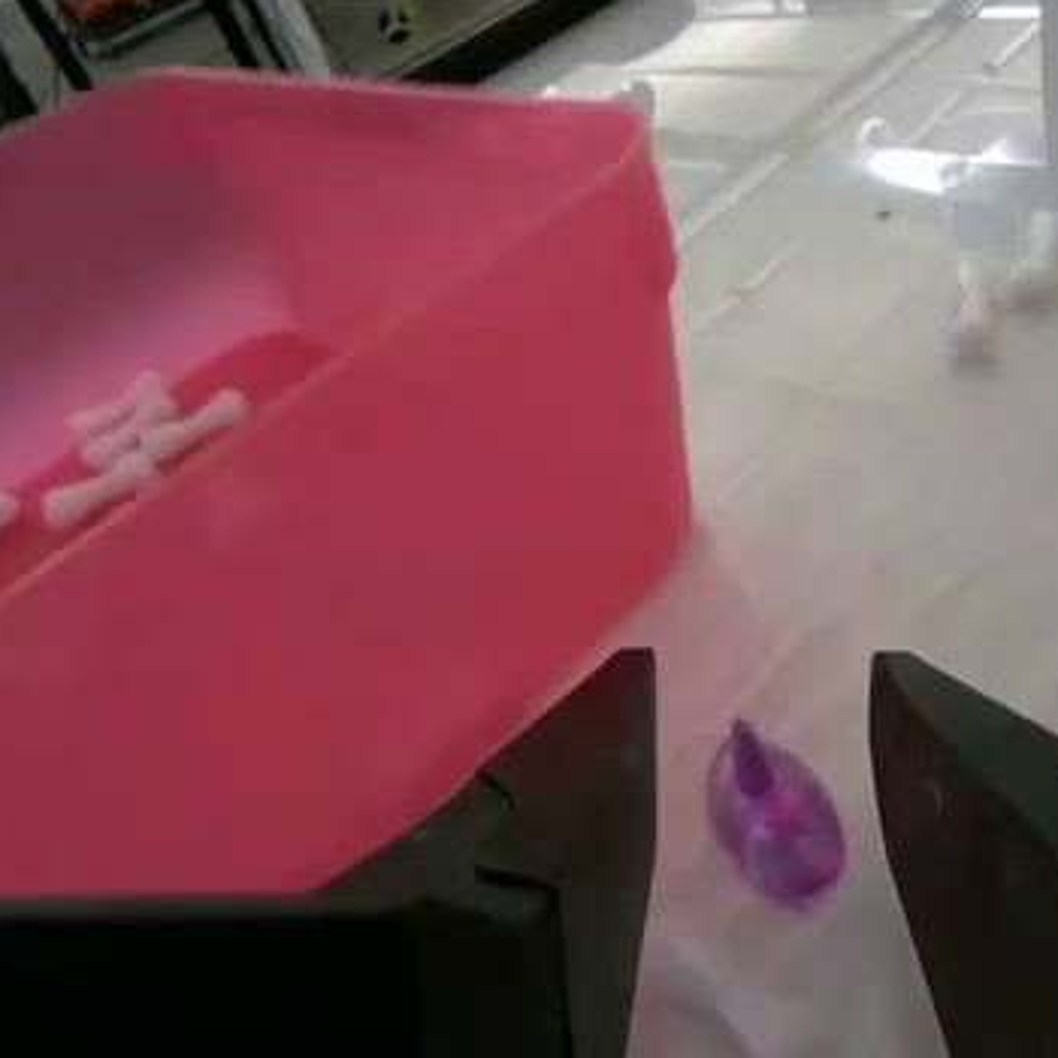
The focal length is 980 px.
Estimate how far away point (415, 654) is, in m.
0.125
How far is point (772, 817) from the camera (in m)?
0.121
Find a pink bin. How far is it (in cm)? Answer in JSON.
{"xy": [216, 678], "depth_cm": 10.3}
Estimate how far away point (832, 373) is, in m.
0.192
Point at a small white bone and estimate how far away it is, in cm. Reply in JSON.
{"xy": [74, 500], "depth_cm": 21.2}
